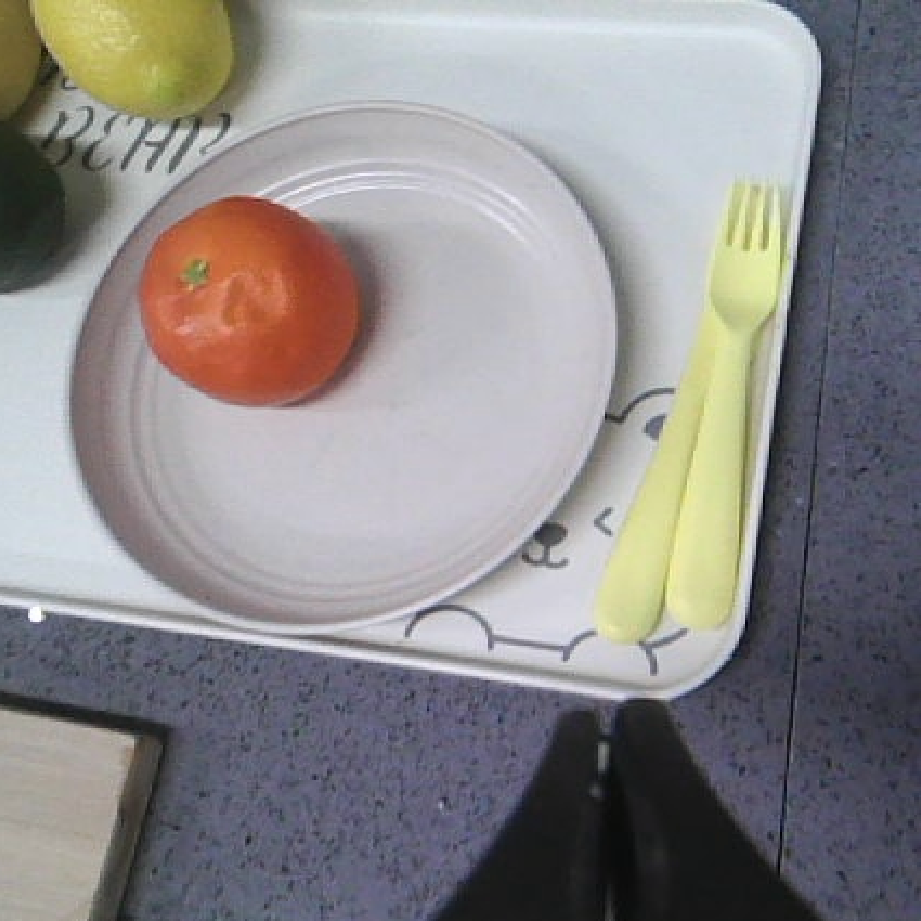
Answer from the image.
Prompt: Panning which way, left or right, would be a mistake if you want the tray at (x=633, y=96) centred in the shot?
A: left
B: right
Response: A

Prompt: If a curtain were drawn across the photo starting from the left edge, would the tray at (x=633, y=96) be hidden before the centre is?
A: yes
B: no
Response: B

